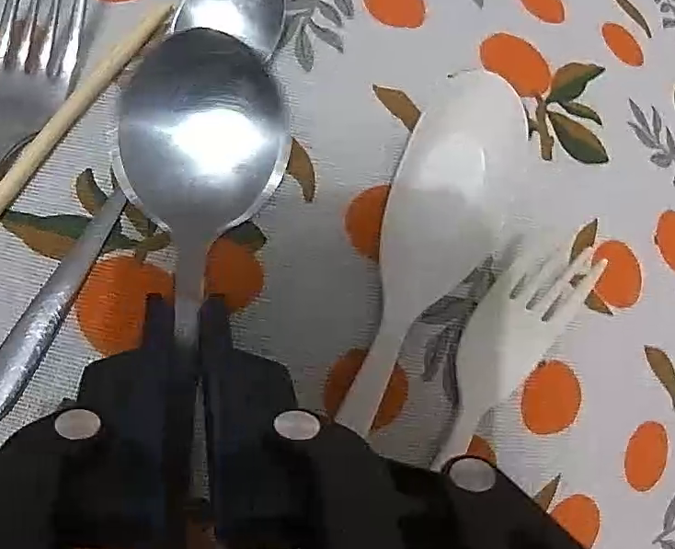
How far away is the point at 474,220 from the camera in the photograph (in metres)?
0.142

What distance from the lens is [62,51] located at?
0.442 feet

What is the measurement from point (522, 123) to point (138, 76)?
3.90 inches

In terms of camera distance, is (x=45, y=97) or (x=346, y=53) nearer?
(x=45, y=97)

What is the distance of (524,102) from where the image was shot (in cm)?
16.9

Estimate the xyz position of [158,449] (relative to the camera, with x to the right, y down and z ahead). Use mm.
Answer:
(-25, 26, 78)

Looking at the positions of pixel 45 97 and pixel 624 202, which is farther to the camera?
pixel 624 202

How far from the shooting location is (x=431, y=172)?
14.0 cm

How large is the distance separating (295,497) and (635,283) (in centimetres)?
13.7

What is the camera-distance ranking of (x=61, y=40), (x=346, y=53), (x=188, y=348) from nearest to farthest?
(x=188, y=348) → (x=61, y=40) → (x=346, y=53)

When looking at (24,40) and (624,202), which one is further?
(624,202)

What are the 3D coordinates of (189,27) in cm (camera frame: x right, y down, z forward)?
(-3.6, -6.3, 13.0)

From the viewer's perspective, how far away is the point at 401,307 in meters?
0.141

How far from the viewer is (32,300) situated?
120mm

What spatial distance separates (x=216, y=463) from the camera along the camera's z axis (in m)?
0.079

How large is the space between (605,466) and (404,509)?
0.341 feet

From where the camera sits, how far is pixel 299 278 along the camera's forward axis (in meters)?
0.138

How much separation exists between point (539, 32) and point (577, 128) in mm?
37

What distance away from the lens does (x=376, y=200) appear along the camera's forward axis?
14.8 centimetres

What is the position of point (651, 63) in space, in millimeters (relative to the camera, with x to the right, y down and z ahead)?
(132, -74, 193)

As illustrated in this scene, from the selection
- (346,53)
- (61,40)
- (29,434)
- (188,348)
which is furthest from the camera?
(346,53)

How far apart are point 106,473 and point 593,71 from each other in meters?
0.193

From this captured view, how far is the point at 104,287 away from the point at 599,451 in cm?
14.5
